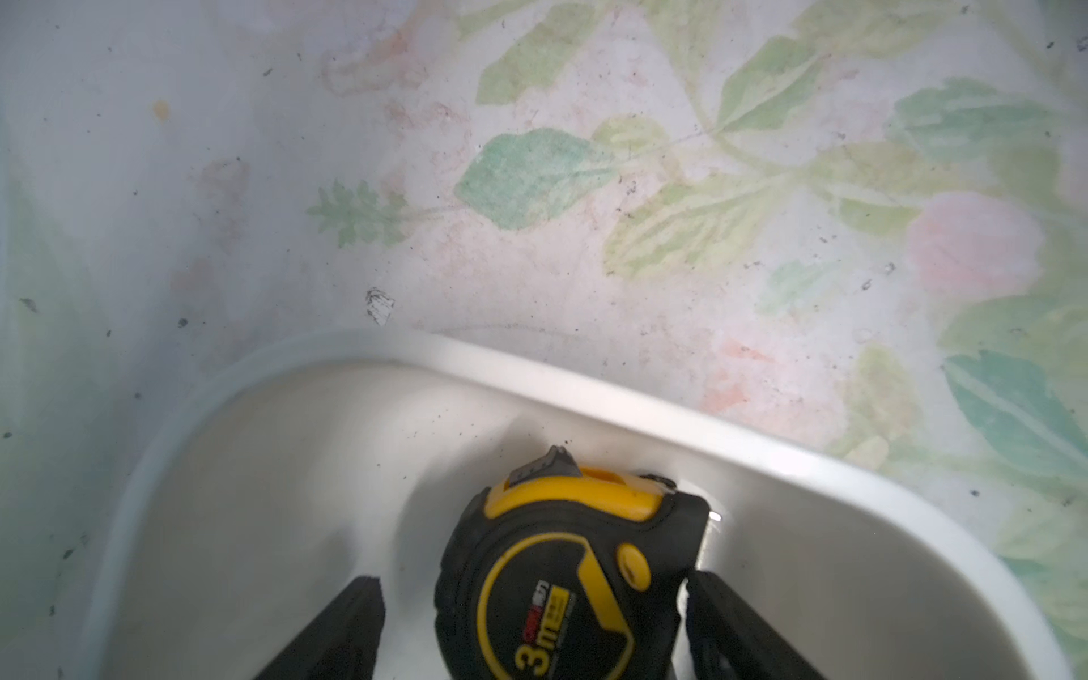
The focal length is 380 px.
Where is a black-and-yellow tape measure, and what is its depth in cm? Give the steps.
Pixel: (564, 576)
Edge pixels: (446, 547), (677, 607)
Size in the image = sqrt((677 - 446)^2 + (607 - 547)^2) = 239 px
Physical size: about 5.4 cm
Depth = focal length * physical size / size in the image = 380 * 5.4 / 239 = 8.6 cm
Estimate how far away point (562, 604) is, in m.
0.08
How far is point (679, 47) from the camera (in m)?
0.12
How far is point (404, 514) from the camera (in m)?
0.13
